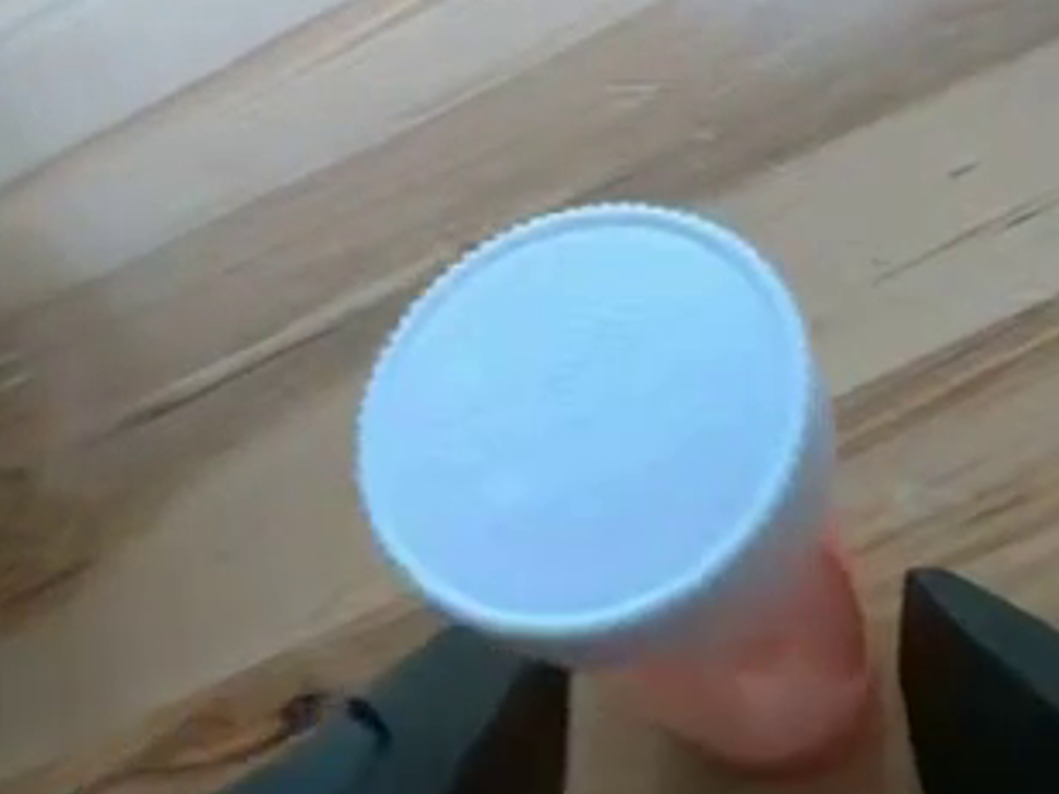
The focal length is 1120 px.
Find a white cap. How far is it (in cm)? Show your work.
Pixel: (596, 417)
Endpoints: (359, 490), (817, 381)
Span in the image = √((817 - 359)² + (490 - 381)²) = 471 px
Actual span ≈ 2.5 cm
Depth = focal length × actual span / span in the image = 1120 × 2.5 / 471 = 5.9 cm
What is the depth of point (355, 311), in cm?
14.9
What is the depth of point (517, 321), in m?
0.063
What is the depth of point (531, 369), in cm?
6.2
